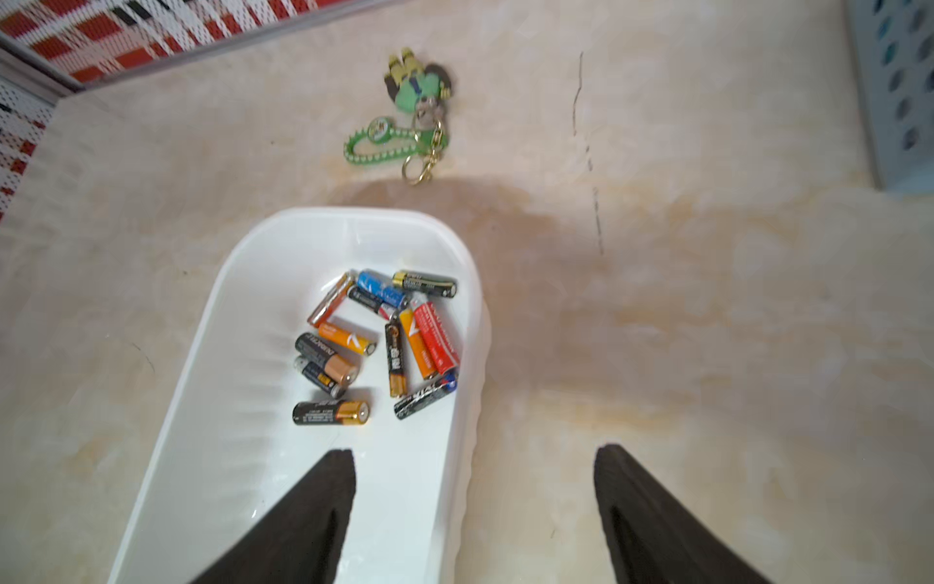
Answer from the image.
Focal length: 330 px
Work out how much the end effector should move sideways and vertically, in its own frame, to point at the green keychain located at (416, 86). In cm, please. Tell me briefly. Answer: Shift 4.5 centimeters to the left and 10.5 centimeters up.
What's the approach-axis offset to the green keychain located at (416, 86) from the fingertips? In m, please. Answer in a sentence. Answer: Projected onto the approach axis, the distance from the fingertips to the green keychain located at (416, 86) comes to 0.234 meters.
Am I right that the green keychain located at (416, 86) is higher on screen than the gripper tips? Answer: Yes.
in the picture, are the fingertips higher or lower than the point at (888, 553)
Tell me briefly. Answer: In the picture, the fingertips appear higher than the point at (888, 553).
